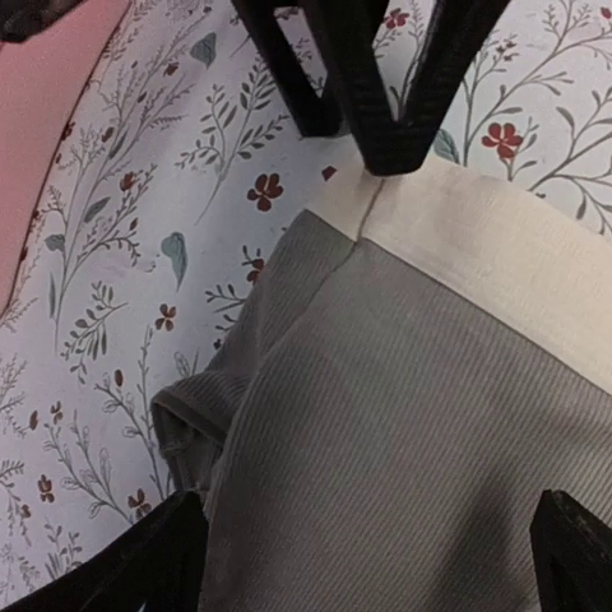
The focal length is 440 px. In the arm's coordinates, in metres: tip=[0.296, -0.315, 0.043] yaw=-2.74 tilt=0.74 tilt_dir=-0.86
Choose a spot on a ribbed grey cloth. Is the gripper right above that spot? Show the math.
Ribbed grey cloth: pixel (376, 434)
Going straight down, the gripper lands at: (395, 498)
Gap right in the picture ≈ -0.005 m
Gap up in the picture ≈ 0.019 m
Picture right, in the arm's axes = (cos(yaw), sin(yaw)) = (cos(-2.74), sin(-2.74)) = (-0.920, -0.391)
Picture up, in the arm's axes = (-sin(yaw), cos(yaw)) = (0.391, -0.920)
Move = gap right * picture right + gap up * picture up = -0.005 * (-0.920, -0.391) + 0.019 * (0.391, -0.920) = (0.012, -0.016) m
New position = tip + move = (0.296, -0.315) + (0.012, -0.016) = (0.308, -0.331) m
Distance to move = sqrt(0.012^2 + (-0.016)^2) = 0.02000 m
Lined up (within 0.02 m)? 0.02000 >= 0.02, so no
